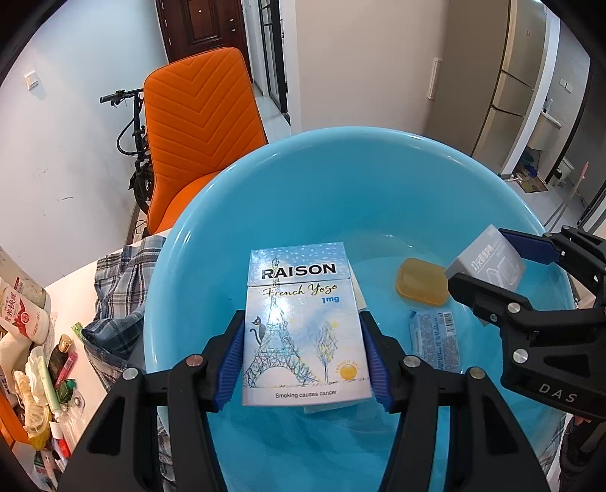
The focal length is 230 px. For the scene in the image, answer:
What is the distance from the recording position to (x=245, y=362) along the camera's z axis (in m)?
0.095

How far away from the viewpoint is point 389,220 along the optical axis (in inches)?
9.50

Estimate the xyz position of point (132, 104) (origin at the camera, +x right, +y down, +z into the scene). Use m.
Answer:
(-1.382, -1.227, 1.197)

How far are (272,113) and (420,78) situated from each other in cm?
162.0

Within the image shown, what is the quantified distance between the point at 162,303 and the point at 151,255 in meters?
0.185

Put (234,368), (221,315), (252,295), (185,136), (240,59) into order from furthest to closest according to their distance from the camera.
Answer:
(185,136) > (240,59) > (221,315) > (252,295) > (234,368)

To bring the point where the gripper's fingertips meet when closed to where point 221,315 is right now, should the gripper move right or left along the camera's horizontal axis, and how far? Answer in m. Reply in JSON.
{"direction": "left", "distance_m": 0.053}

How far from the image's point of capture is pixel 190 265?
12.6 centimetres

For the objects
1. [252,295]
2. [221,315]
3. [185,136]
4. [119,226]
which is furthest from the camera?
[119,226]

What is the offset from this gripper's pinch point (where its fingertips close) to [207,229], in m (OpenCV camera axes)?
(-0.062, -0.052, 0.011)

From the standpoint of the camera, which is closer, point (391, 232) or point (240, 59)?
point (391, 232)

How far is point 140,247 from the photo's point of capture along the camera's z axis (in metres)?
0.255

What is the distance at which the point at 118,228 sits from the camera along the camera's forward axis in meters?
1.097

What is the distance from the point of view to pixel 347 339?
99mm

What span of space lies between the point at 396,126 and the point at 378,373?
1.731 meters

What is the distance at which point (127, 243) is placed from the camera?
1.179m

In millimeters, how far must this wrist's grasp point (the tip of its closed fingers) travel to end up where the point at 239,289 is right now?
62

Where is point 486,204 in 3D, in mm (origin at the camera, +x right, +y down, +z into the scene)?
(174, -49, 166)

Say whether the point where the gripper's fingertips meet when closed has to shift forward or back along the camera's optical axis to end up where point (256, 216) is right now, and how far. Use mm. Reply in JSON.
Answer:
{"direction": "forward", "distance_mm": 51}

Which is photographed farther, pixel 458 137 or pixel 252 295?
pixel 458 137

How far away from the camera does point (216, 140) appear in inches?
27.29

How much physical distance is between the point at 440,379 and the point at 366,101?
5.017 ft

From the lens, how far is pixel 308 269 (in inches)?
4.91

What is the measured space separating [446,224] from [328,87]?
1.248 m

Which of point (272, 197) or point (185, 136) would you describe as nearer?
point (272, 197)

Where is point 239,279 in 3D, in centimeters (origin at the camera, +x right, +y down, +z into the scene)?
(-4.8, 1.8, 17.1)

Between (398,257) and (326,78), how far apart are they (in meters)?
1.236
